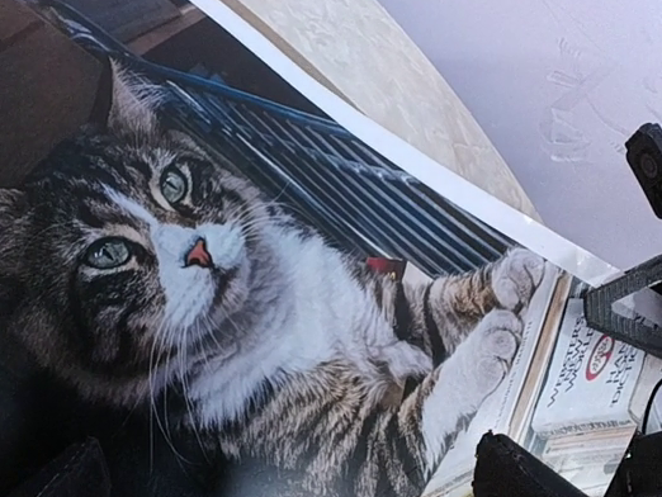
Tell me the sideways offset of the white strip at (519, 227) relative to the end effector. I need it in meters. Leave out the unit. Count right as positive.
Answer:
0.13
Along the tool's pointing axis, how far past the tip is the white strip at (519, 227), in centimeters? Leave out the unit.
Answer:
14
